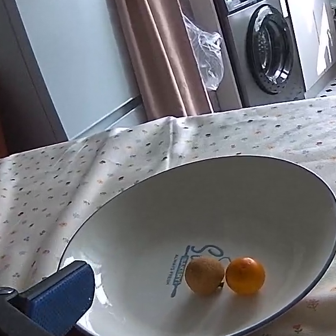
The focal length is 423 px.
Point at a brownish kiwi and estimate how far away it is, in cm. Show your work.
Position in the image: (204, 276)
Opposite edges: (184, 276), (224, 276)
Apparent size = 224 - 184 = 40 px
Actual size: about 2.6 cm
Distance from the camera = focal length * actual size / apparent size = 423 * 2.6 / 40 = 27.5 cm
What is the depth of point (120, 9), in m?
1.235
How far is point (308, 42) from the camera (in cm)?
236.4
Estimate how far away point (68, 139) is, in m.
1.123
